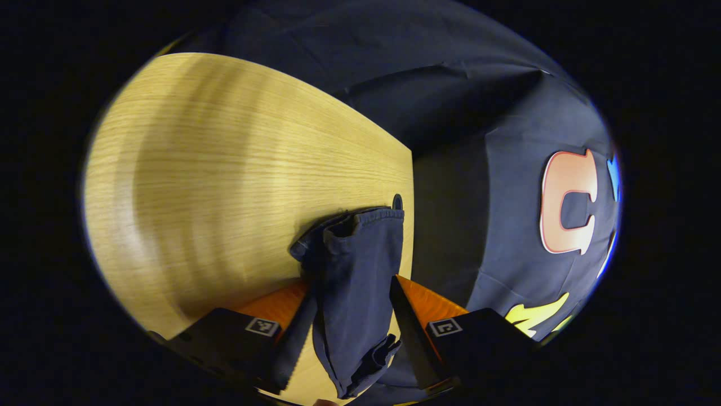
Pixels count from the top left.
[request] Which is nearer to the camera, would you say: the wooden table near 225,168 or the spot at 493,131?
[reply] the wooden table near 225,168
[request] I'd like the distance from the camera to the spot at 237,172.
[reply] roughly 8.2 cm
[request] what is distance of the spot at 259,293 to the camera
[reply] roughly 9.1 cm
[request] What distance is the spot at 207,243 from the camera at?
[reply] roughly 6.6 cm
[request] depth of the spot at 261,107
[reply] roughly 8.6 cm
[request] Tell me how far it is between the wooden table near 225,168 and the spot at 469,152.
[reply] roughly 42.1 cm
